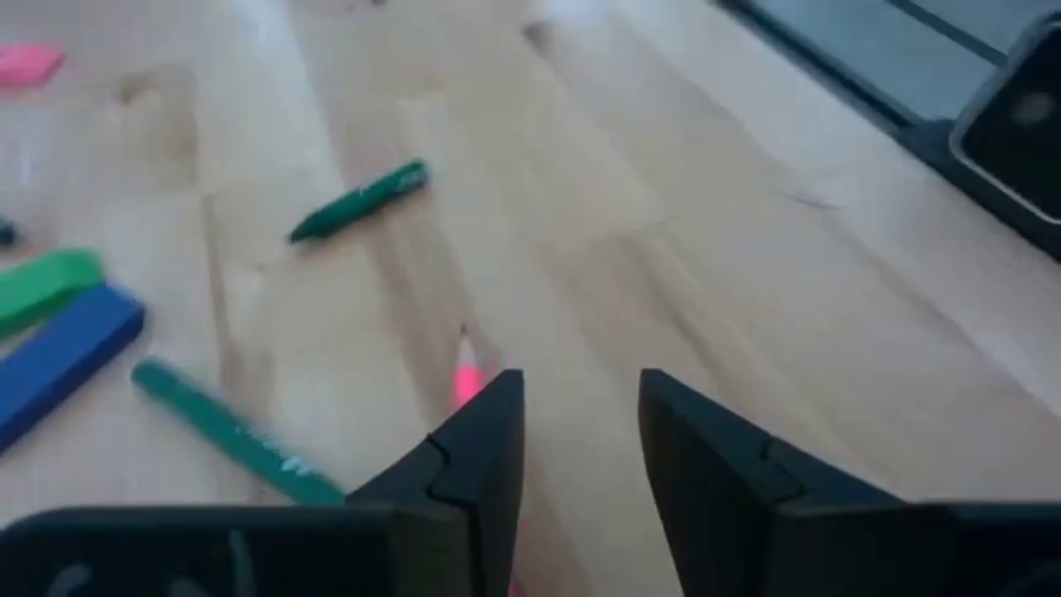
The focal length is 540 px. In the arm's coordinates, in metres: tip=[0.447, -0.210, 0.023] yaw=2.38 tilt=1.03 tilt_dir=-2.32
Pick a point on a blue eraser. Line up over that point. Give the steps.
Blue eraser: pixel (93, 329)
Where the gripper would land: (579, 446)
Gap right in the picture ~ -0.132 m
Gap up in the picture ~ 0.033 m
Picture right, in the arm's axes = (cos(yaw), sin(yaw)) = (cos(2.38), sin(2.38)) = (-0.724, 0.690)
Picture up, in the arm's axes = (-sin(yaw), cos(yaw)) = (-0.690, -0.724)
Move = gap right * picture right + gap up * picture up = -0.132 * (-0.724, 0.690) + 0.033 * (-0.690, -0.724) = (0.073, -0.115) m
New position = tip + move = (0.447, -0.210) + (0.073, -0.115) = (0.520, -0.325) m
Length of the move = sqrt(0.073**2 + (-0.115)**2) = 0.136 m
Lined up before moving (within 0.02 m)? 0.136 >= 0.02, so no
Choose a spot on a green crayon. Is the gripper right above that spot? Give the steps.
Green crayon: pixel (406, 179)
Where the gripper would land: (579, 446)
Gap right in the picture ~ -0.053 m
Gap up in the picture ~ 0.092 m
Picture right, in the arm's axes = (cos(yaw), sin(yaw)) = (cos(2.38), sin(2.38)) = (-0.724, 0.690)
Picture up, in the arm's axes = (-sin(yaw), cos(yaw)) = (-0.690, -0.724)
Move = gap right * picture right + gap up * picture up = -0.053 * (-0.724, 0.690) + 0.092 * (-0.690, -0.724) = (-0.025, -0.103) m
New position = tip + move = (0.447, -0.210) + (-0.025, -0.103) = (0.422, -0.313) m
Length of the move = sqrt((-0.025)**2 + (-0.103)**2) = 0.106 m
Lined up (within 0.02 m)? 0.106 >= 0.02, so no
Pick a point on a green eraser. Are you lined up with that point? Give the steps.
Green eraser: pixel (42, 284)
Where the gripper would land: (579, 446)
Gap right in the picture ~ -0.157 m
Gap up in the picture ~ 0.050 m
Picture right, in the arm's axes = (cos(yaw), sin(yaw)) = (cos(2.38), sin(2.38)) = (-0.724, 0.690)
Picture up, in the arm's axes = (-sin(yaw), cos(yaw)) = (-0.690, -0.724)
Move = gap right * picture right + gap up * picture up = -0.157 * (-0.724, 0.690) + 0.050 * (-0.690, -0.724) = (0.079, -0.145) m
New position = tip + move = (0.447, -0.210) + (0.079, -0.145) = (0.526, -0.355) m
Length of the move = sqrt(0.079**2 + (-0.145)**2) = 0.165 m
Lined up (within 0.02 m)? 0.165 >= 0.02, so no
